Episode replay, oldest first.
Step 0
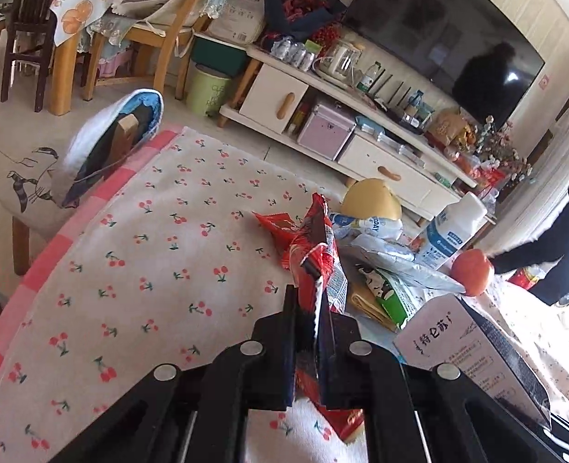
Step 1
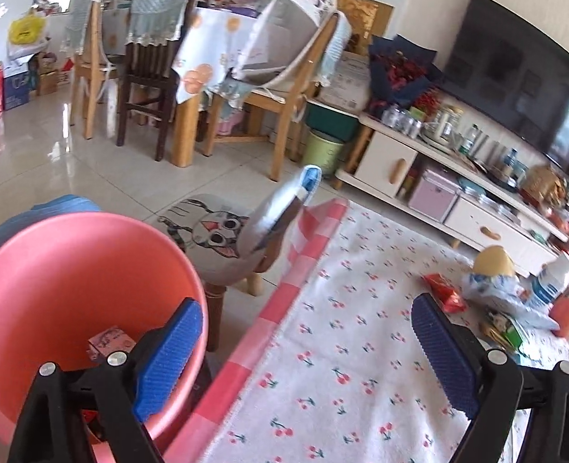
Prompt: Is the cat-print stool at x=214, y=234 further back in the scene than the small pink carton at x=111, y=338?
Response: yes

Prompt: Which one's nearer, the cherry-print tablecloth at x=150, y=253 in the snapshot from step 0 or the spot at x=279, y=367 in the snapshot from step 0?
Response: the spot at x=279, y=367 in the snapshot from step 0

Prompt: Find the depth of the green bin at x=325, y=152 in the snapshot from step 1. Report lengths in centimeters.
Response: ~151.3 cm

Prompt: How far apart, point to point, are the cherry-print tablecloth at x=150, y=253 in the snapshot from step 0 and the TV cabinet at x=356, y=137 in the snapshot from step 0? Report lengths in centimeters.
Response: ~127.8 cm

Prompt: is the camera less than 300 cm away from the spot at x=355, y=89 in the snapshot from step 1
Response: yes

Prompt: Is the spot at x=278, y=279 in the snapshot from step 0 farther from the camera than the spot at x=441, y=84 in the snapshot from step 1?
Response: no

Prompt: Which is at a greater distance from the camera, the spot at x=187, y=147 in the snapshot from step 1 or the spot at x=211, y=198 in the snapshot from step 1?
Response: the spot at x=187, y=147 in the snapshot from step 1

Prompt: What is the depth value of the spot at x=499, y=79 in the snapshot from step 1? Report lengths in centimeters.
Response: ~106.3 cm

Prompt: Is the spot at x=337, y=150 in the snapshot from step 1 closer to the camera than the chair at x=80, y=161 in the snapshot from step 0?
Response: no

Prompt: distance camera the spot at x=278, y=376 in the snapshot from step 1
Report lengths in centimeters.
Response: ~21.1 cm

